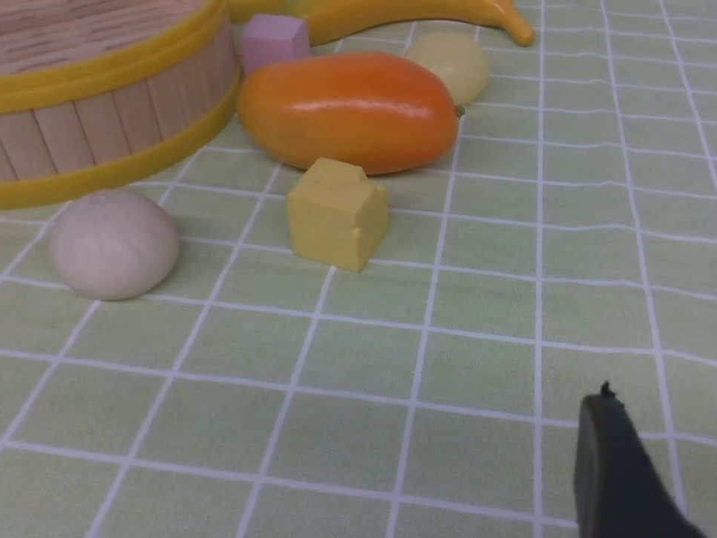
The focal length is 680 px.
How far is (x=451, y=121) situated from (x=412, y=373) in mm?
144

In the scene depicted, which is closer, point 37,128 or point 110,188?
point 37,128

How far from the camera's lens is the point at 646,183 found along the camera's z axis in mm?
355

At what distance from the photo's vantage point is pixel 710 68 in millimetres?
445

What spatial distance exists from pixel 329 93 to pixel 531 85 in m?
0.165

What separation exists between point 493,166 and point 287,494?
0.218 meters

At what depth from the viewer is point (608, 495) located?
0.272ft

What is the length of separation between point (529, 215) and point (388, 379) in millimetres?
126

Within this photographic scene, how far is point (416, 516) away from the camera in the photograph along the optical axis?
0.224 m

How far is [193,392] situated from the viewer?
10.56 inches

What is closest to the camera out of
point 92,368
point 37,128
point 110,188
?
point 92,368

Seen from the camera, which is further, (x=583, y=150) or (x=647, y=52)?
(x=647, y=52)

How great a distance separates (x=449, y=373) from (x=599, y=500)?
0.186 meters

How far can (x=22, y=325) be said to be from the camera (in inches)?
11.78

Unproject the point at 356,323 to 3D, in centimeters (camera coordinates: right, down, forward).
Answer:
(-0.1, 2.4, 29.0)

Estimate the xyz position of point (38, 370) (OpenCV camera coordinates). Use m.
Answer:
(-0.126, 0.041, 0.280)

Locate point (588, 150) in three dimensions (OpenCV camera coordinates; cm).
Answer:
(13.2, -6.8, 38.1)

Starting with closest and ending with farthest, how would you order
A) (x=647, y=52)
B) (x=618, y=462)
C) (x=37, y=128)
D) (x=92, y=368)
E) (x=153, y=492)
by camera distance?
(x=618, y=462)
(x=153, y=492)
(x=92, y=368)
(x=37, y=128)
(x=647, y=52)

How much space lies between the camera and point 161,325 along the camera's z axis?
0.295 meters

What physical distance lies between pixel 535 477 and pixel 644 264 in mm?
129

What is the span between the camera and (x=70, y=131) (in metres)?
0.342

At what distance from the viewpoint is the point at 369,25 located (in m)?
0.502

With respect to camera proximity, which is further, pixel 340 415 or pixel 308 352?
pixel 308 352
